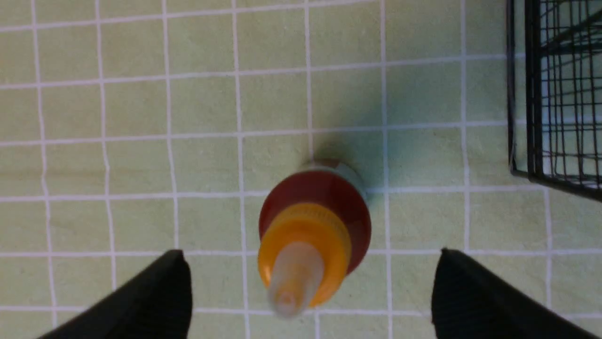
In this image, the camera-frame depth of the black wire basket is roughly 25 cm.
